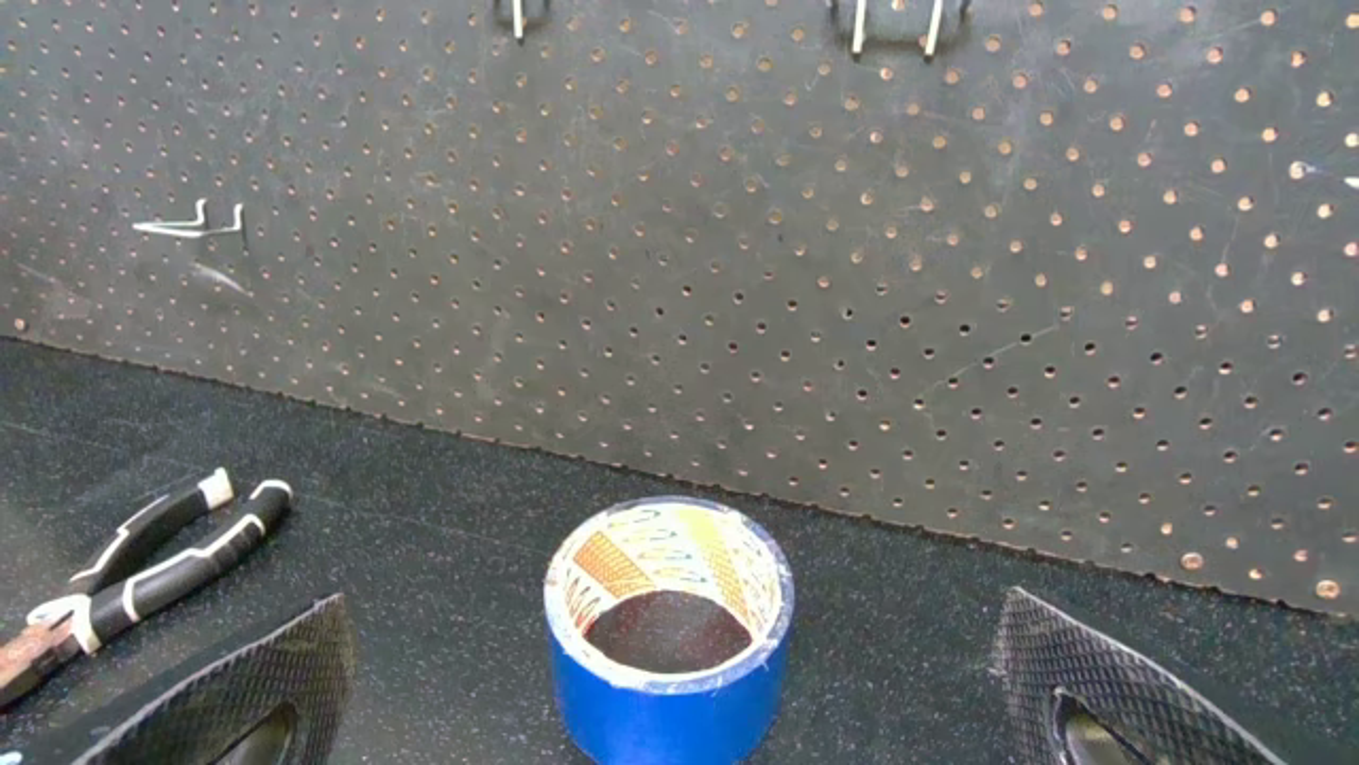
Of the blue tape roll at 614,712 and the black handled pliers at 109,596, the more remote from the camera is the black handled pliers.
